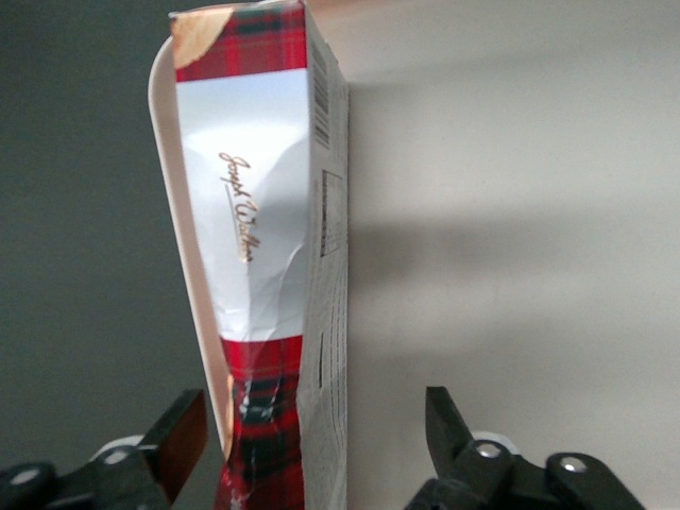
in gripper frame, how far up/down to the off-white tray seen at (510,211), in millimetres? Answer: 69 millimetres up
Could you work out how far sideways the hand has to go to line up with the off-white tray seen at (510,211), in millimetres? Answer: 92 millimetres to the right
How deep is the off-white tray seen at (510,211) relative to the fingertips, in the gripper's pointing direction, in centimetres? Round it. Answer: 4 centimetres
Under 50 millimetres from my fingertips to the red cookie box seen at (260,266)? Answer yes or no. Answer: no
